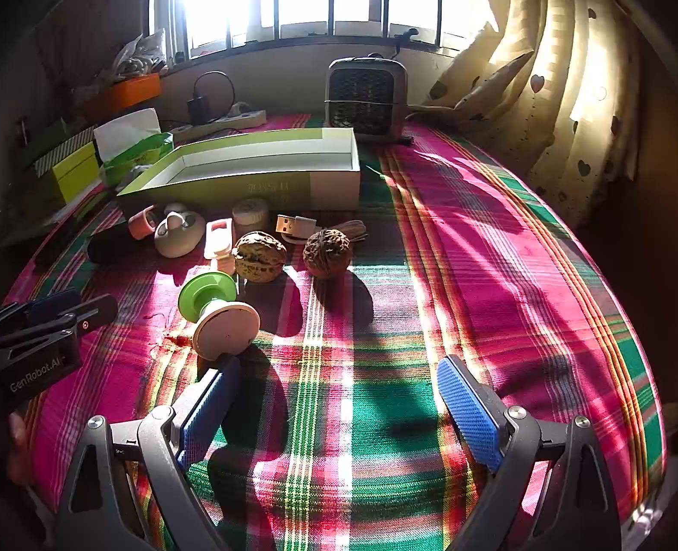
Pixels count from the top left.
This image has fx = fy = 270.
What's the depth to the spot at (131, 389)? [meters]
0.099 meters.
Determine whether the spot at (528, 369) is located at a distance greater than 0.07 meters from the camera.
Yes.
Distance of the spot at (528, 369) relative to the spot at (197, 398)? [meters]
0.154 meters.
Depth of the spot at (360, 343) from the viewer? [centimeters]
12.7 centimeters.
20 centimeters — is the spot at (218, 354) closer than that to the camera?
Yes.
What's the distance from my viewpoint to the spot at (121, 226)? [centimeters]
16.3 centimeters.
